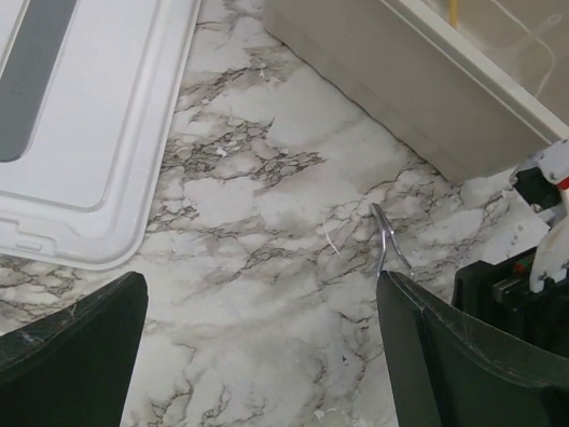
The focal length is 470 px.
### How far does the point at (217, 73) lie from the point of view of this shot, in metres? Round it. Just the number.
0.41

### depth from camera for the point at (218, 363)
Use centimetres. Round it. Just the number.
35

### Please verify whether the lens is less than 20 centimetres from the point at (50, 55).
No.

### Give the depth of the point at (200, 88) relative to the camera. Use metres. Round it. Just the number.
0.40

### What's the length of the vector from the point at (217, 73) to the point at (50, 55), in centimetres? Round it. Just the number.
13

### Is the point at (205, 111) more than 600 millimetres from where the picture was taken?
No.

